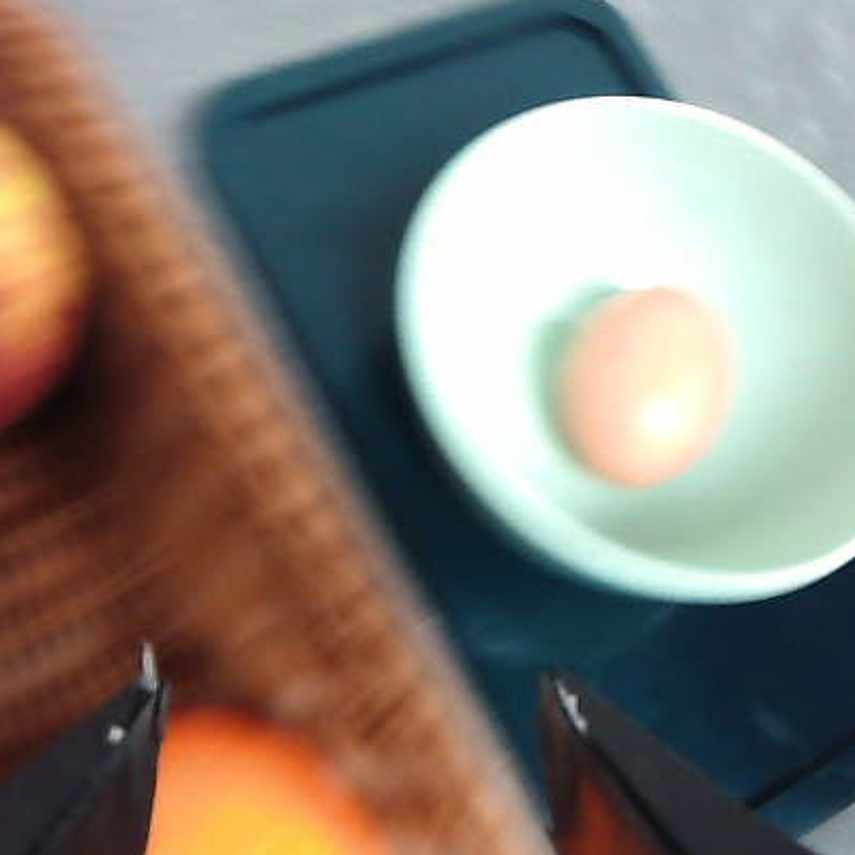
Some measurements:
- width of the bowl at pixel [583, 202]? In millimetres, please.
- The width across the bowl at pixel [583, 202] works out to 140 millimetres.
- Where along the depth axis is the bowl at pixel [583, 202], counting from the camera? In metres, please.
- The bowl at pixel [583, 202] appears at a camera distance of 0.29 metres.
